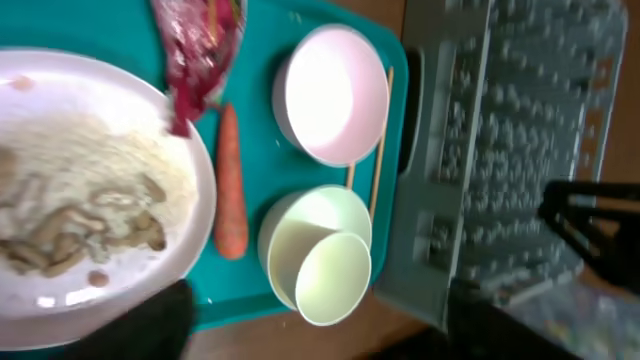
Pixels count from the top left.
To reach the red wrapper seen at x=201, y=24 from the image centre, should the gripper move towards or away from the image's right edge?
away from
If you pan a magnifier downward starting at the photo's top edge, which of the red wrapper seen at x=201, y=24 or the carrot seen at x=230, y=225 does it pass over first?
the red wrapper
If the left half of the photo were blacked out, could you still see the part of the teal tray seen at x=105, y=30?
no
